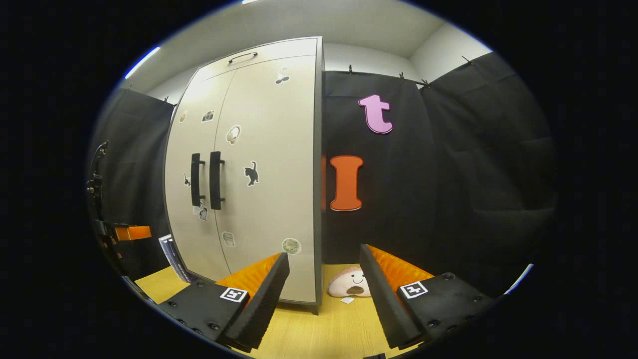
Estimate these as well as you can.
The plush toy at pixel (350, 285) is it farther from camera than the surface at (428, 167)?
no
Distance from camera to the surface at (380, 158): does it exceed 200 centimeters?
no
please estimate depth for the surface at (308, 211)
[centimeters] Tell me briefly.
The z-distance from the camera to the surface at (308, 211) is 33.4 centimeters.
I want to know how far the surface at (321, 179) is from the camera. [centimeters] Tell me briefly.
Seen from the camera, the surface at (321, 179) lies at a depth of 33.3 centimeters.
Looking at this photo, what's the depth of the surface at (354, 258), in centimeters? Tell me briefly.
The estimated depth of the surface at (354, 258) from the camera is 82.2 centimeters.
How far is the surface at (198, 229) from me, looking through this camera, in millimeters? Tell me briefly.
From where the picture was taken, the surface at (198, 229) is about 345 millimeters away.
